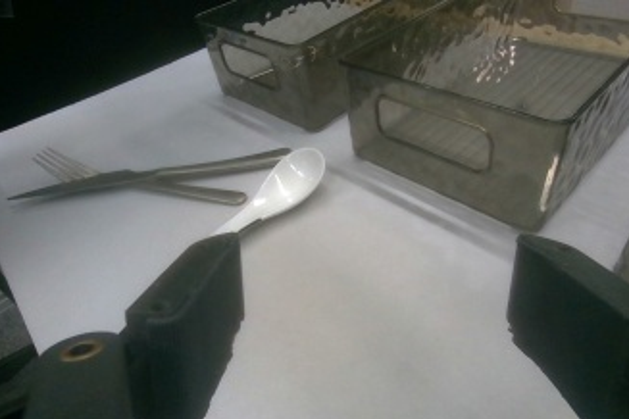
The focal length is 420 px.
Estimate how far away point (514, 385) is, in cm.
18.8
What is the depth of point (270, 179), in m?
0.302
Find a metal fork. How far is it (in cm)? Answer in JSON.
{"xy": [58, 166], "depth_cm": 37.4}
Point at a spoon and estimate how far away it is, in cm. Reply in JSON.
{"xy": [291, 181], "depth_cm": 29.9}
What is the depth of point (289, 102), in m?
0.355
